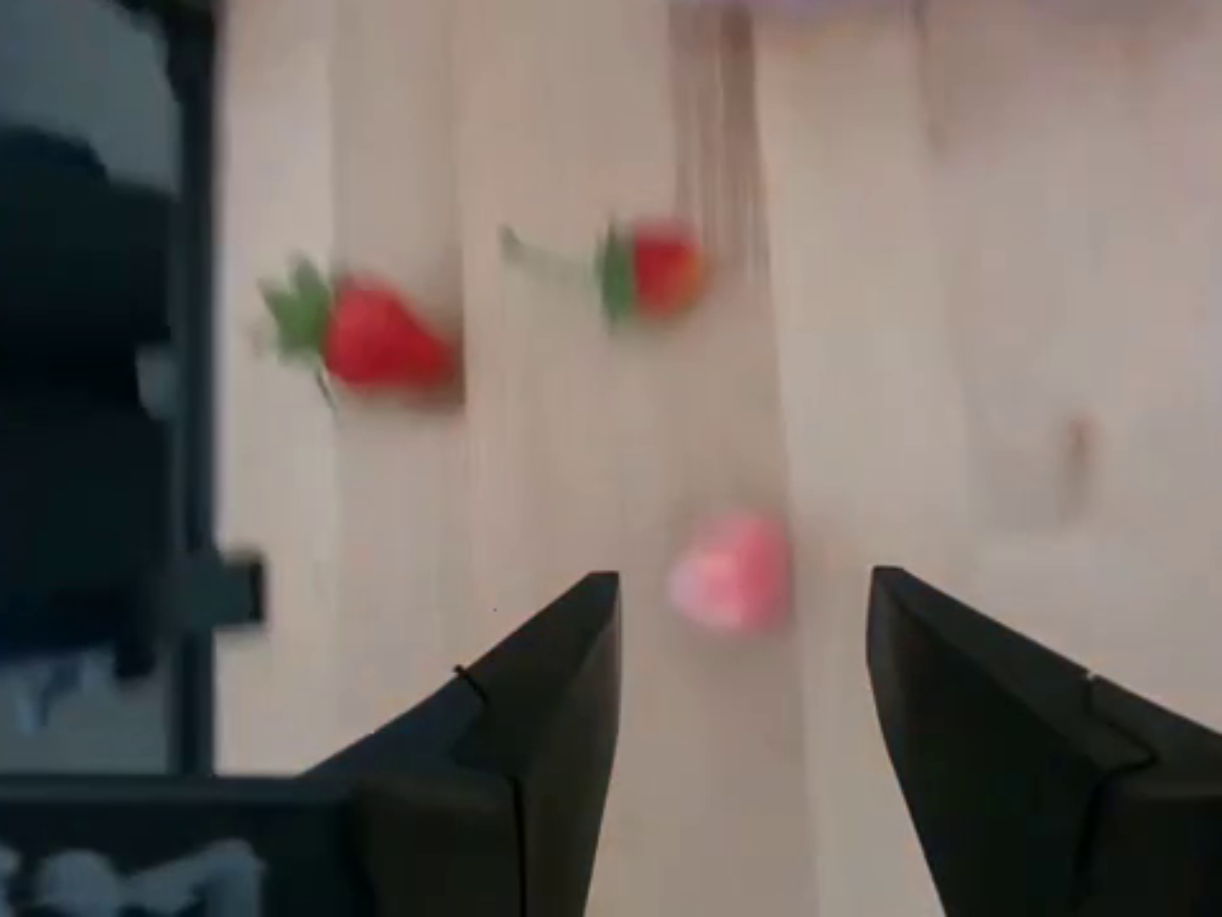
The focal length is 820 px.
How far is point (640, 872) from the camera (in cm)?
22.3
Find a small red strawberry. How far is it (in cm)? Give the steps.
Position in the image: (350, 329)
Endpoints: (336, 381), (379, 286)
Apparent size = sqrt((379 - 336)^2 + (381 - 286)^2) = 104 px
True size: about 3.0 cm
Distance from the camera = focal length * true size / apparent size = 820 * 3.0 / 104 = 23.7 cm
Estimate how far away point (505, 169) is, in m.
0.252
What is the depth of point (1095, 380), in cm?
20.3
